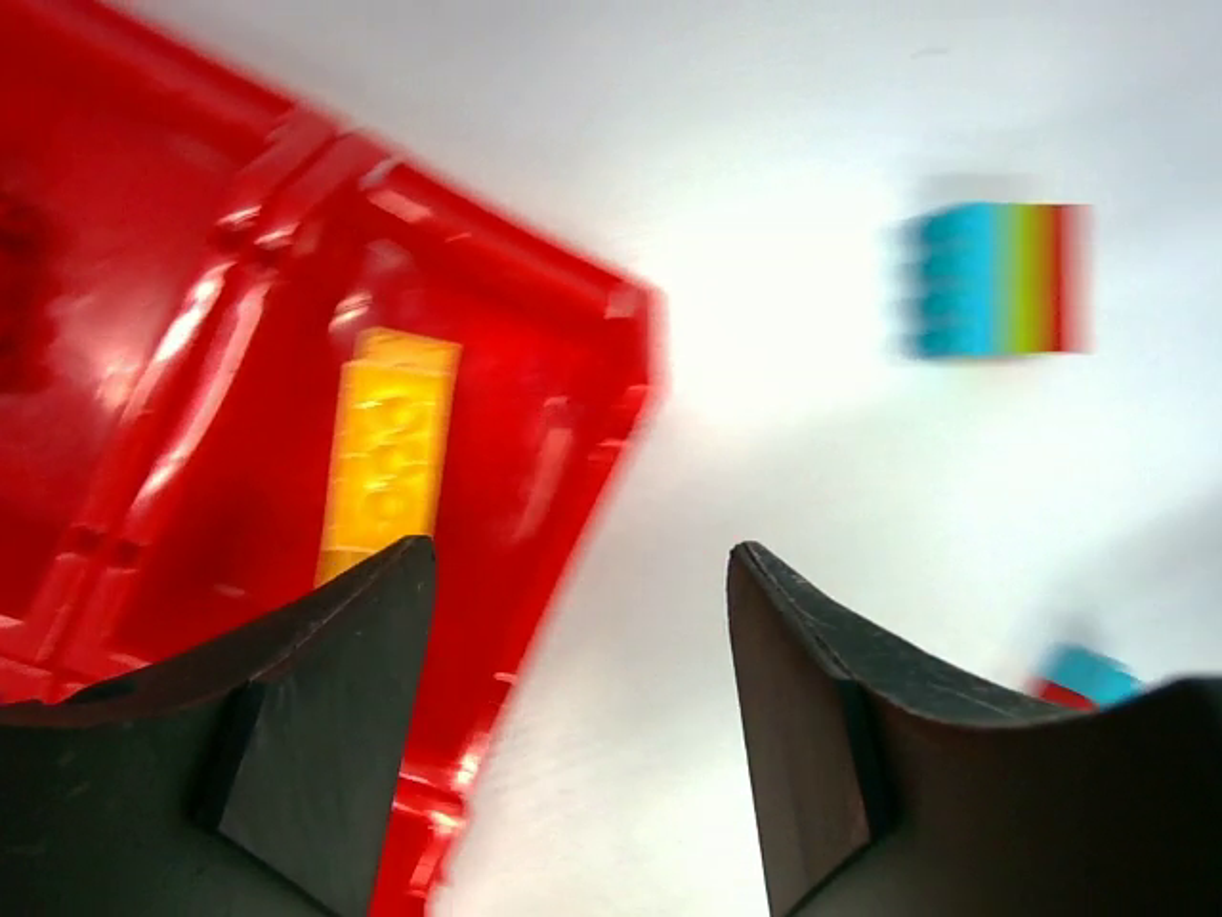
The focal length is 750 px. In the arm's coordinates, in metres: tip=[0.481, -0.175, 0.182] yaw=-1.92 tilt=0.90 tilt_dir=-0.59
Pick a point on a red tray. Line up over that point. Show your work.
Red tray: pixel (201, 201)
Going straight down, the gripper lands at: (480, 506)
Gap right in the image ≈ -0.099 m
Gap up in the image ≈ 0.109 m
Image right, in the arm's axes = (cos(yaw), sin(yaw)) = (cos(-1.92), sin(-1.92)) = (-0.342, -0.940)
Image up, in the arm's axes = (-sin(yaw), cos(yaw)) = (0.940, -0.342)
Move = gap right × image right + gap up × image up = -0.099 × (-0.342, -0.940) + 0.109 × (0.940, -0.342) = (0.136, 0.056) m
Target = tip + move = (0.481, -0.175) + (0.136, 0.056) = (0.617, -0.119) m
Distance to move = √(0.136² + 0.056²) = 0.147 m
Lined up before the move (within 0.02 m)? 0.147 ≥ 0.02, so no
